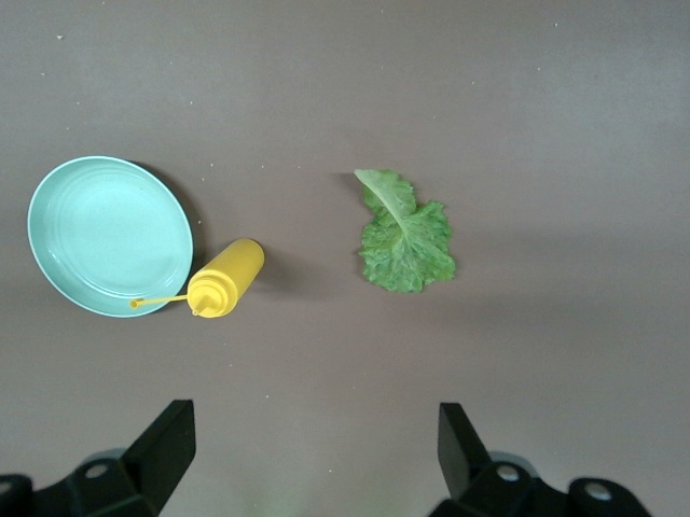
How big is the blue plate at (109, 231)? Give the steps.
Real span ≈ 19.3 cm
Edges: (49, 175), (169, 295)
Span in the image = √((169 - 49)² + (295 - 175)²) = 170 px
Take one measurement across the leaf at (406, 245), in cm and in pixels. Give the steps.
Real span ≈ 13.9 cm
Edges: (403, 178), (409, 290)
Span in the image = √((409 - 403)² + (290 - 178)²) = 112 px
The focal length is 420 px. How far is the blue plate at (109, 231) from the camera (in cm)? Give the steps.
Depth = focal length × real span / span in the image = 420 × 19.3 / 170 = 47.7 cm
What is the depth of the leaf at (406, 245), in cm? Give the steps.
Depth = focal length × real span / span in the image = 420 × 13.9 / 112 = 52.1 cm
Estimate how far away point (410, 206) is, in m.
0.49
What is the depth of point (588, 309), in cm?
53.2
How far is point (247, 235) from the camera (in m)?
0.52
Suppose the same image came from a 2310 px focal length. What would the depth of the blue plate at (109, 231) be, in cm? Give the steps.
Depth = focal length × real span / span in the image = 2310 × 19.3 / 170 = 262.3 cm
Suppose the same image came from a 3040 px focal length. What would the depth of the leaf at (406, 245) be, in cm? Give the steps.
Depth = focal length × real span / span in the image = 3040 × 13.9 / 112 = 377.3 cm
